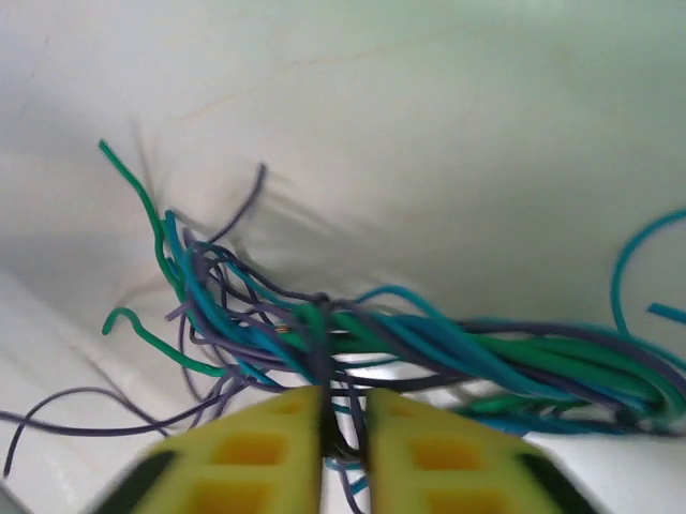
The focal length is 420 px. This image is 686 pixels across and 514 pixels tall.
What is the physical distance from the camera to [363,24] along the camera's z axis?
0.122m

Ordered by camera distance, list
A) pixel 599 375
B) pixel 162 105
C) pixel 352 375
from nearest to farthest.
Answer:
pixel 599 375
pixel 352 375
pixel 162 105

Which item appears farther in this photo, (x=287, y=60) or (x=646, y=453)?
(x=287, y=60)

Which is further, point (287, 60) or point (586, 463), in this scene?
point (287, 60)

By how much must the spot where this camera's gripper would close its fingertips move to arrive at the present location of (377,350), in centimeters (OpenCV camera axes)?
(0.8, -0.9, 1.8)

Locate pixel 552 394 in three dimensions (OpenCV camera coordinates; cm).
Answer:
(5.1, 3.4, 10.2)

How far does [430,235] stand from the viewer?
12.1cm

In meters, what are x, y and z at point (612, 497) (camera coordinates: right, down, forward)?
(0.072, 0.063, 0.110)

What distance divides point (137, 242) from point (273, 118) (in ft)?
0.253

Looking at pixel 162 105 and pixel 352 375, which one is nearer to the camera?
pixel 352 375

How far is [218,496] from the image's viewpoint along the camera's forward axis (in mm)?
60

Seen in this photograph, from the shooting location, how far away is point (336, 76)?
0.418ft

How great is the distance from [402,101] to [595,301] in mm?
75

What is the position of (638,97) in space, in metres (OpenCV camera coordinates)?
(0.070, -0.038, 0.099)

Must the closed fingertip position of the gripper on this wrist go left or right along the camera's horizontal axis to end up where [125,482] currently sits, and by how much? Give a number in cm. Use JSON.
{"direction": "left", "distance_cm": 3.1}

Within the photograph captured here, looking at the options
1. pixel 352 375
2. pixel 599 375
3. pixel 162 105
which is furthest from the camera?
pixel 162 105

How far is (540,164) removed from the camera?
10.8 cm

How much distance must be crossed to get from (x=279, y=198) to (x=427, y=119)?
5.3cm

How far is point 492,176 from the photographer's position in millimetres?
113

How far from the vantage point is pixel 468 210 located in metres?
0.116

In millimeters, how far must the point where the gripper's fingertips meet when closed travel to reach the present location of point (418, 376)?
37

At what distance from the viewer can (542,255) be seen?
0.110 meters

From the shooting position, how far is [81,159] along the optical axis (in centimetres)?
17.5

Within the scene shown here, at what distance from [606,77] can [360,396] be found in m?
0.104

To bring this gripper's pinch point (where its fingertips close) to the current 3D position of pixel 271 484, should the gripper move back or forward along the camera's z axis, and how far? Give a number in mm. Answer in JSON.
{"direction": "back", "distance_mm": 37}

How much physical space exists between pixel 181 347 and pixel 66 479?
0.108 m

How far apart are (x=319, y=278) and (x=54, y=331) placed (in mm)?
142
